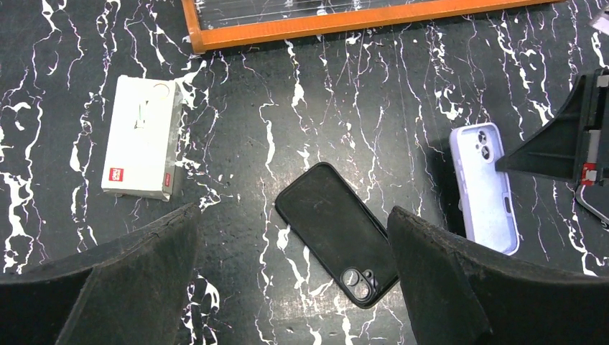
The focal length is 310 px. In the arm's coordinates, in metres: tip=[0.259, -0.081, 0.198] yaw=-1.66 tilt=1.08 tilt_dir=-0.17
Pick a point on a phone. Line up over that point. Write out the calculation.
Phone: at (328, 217)
Where the gripper would land: (270, 225)
Offset right in the picture ≈ 0.062 m
Offset up in the picture ≈ 0.009 m
Picture right, in the arm's axes = (cos(yaw), sin(yaw)) = (cos(-1.66), sin(-1.66)) = (-0.089, -0.996)
Picture up, in the arm's axes = (-sin(yaw), cos(yaw)) = (0.996, -0.089)
Move = offset right · picture right + offset up · picture up = 0.062 · (-0.089, -0.996) + 0.009 · (0.996, -0.089) = (0.003, -0.063) m
Target = tip + move = (0.259, -0.081) + (0.003, -0.063) = (0.262, -0.144) m
Length of the move = √(0.003² + (-0.063)²) = 0.063 m
Lined up before moving (within 0.02 m)? 0.063 ≥ 0.02, so no
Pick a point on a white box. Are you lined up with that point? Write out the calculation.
White box: at (142, 138)
Where the gripper would land: (270, 225)
Offset right in the picture ≈ -0.124 m
Offset up in the picture ≈ 0.079 m
Picture right, in the arm's axes = (cos(yaw), sin(yaw)) = (cos(-1.66), sin(-1.66)) = (-0.089, -0.996)
Picture up, in the arm's axes = (-sin(yaw), cos(yaw)) = (0.996, -0.089)
Move = offset right · picture right + offset up · picture up = -0.124 · (-0.089, -0.996) + 0.079 · (0.996, -0.089) = (0.090, 0.116) m
Target = tip + move = (0.259, -0.081) + (0.090, 0.116) = (0.349, 0.035) m
Length of the move = √(0.090² + 0.116²) = 0.147 m
Lined up (within 0.02 m)? 0.147 ≥ 0.02, so no
